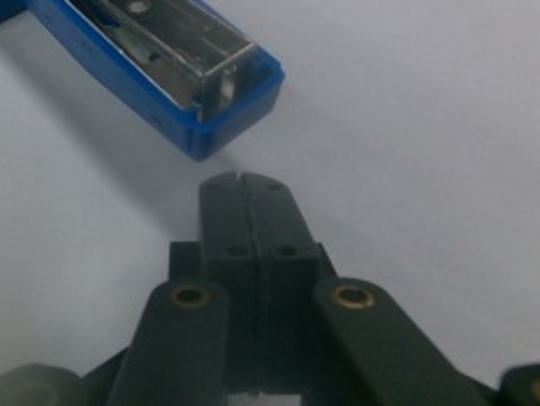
What depth would a depth sensor at the camera report for point [251, 286]?
About 7.8cm from the camera.
how far away is point [344, 33] from the camera in this shot
Around 15.7cm.
need distance point [73, 346] to point [344, 33]
Looks like 11.7cm.
Tell me the distance between the camera and point [73, 346].
The depth is 10.1cm.
Please report the distance between the lens and point [98, 205].
The depth is 11.6cm.
Pick the nearer of point [450, 68] and point [353, 186].
Should be point [353, 186].
